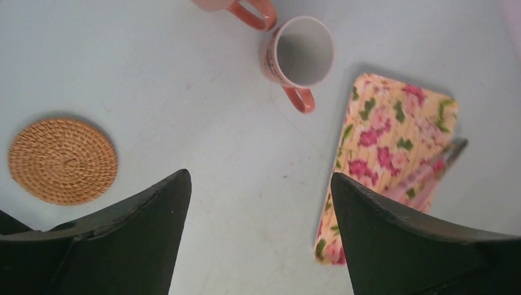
<question>To bring the small pink-orange mug near (297, 51) within the gripper's grasp, should the gripper travel toward the camera image's right side?</question>
<answer>yes</answer>
<question>To bring the small pink-orange mug near (297, 51) and the gripper together by moving only the gripper, which way should it go in the camera view: left or right?</question>
<answer>right</answer>
<question>For someone facing the lens head-on, which arm, left or right, would have to reach across their body to touch the round woven coaster near (62, 153)?</question>
<answer>left</answer>
<question>With x increasing rightward, is the step dx from the round woven coaster near (62, 153) to the image centre positive?</question>
<answer>yes</answer>
